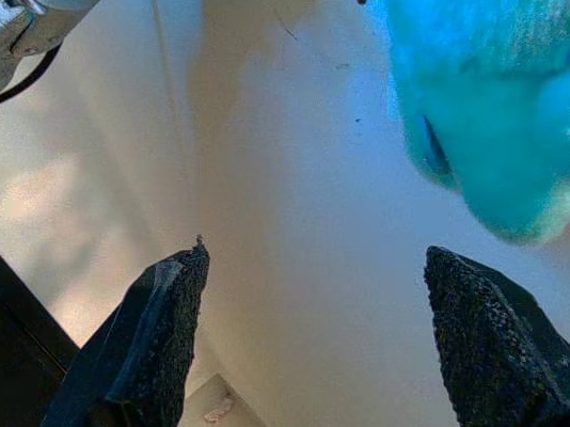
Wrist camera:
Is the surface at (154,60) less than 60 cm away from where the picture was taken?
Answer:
yes
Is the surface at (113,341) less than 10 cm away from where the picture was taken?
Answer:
yes
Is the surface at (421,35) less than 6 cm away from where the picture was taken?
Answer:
no
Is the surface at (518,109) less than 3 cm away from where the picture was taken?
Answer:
no
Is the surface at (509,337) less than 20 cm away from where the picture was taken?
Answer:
yes
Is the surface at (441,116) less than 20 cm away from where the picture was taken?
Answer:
yes
